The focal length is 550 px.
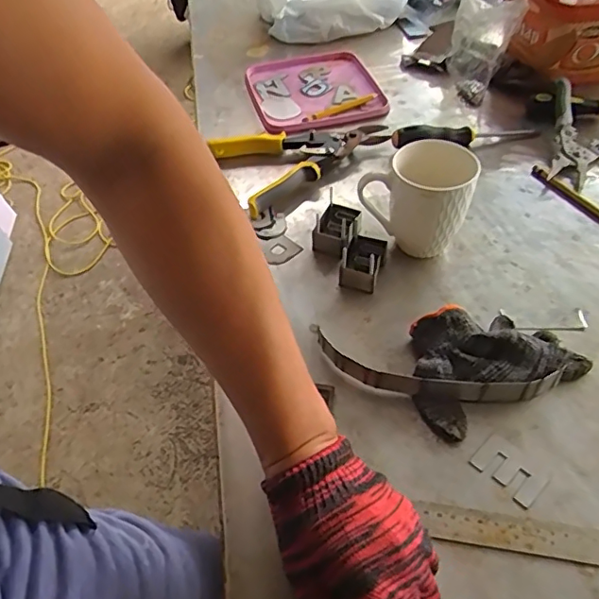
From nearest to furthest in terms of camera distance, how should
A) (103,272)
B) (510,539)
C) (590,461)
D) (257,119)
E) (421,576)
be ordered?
(421,576) < (510,539) < (590,461) < (257,119) < (103,272)

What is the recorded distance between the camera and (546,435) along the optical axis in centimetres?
46.0

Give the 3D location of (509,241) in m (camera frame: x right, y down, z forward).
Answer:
(0.237, -0.066, 0.615)

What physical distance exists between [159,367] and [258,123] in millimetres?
827

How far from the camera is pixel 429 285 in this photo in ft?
1.867

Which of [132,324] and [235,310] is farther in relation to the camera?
[132,324]

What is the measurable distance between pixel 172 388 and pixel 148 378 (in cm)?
7.2

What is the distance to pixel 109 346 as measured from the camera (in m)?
1.462

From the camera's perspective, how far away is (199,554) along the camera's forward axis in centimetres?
43.2

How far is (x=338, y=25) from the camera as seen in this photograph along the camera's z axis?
0.913 metres

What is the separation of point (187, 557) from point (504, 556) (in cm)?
23.7

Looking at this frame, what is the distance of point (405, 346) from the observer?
20.58 inches

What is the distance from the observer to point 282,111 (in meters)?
0.813

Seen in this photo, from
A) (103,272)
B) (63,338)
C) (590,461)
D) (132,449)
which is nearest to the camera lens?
(590,461)

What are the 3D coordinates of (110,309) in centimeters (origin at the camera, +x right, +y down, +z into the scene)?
(-54.4, 2.9, 156.7)

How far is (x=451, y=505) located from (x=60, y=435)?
1.130 metres

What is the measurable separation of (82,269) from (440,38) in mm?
1233

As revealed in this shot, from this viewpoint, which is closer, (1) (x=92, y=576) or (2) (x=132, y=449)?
(1) (x=92, y=576)

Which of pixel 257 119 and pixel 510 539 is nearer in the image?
pixel 510 539

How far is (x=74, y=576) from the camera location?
35.9 centimetres

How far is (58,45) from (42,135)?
44mm

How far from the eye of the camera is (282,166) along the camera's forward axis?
0.720 meters

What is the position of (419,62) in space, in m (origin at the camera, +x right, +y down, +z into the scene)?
(0.195, -0.384, 0.884)
